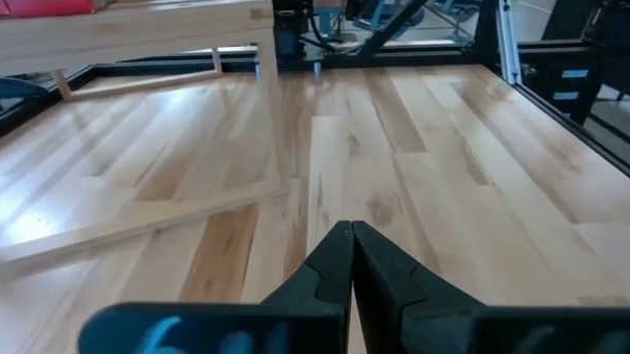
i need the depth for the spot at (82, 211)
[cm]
approx. 31.4 centimetres
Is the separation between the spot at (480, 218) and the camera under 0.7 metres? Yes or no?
yes
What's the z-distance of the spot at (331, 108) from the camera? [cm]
approx. 47.9 centimetres
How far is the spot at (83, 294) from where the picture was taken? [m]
approx. 0.239 metres
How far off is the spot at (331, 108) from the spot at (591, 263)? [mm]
approx. 340 millimetres
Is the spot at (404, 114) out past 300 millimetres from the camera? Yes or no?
yes
